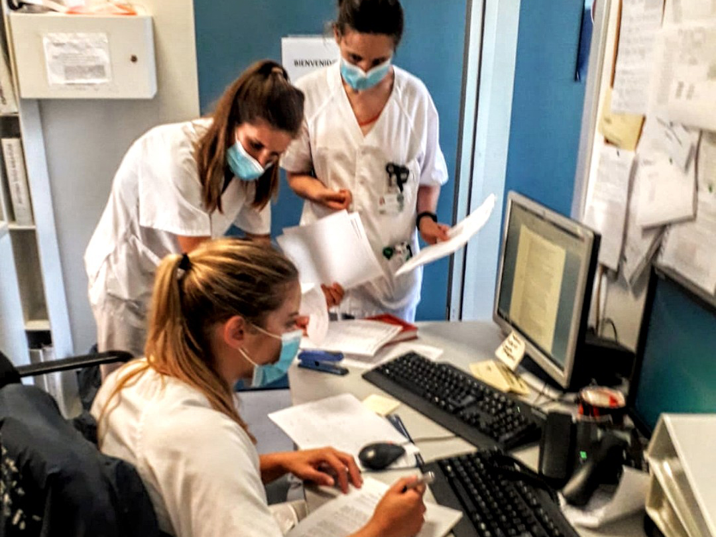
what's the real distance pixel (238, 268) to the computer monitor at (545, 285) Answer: Around 0.64 meters.
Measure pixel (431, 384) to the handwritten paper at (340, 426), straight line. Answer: Around 0.22 meters.
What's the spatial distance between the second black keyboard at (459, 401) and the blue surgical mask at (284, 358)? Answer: Around 0.36 meters.
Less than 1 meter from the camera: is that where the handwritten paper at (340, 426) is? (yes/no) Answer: No.
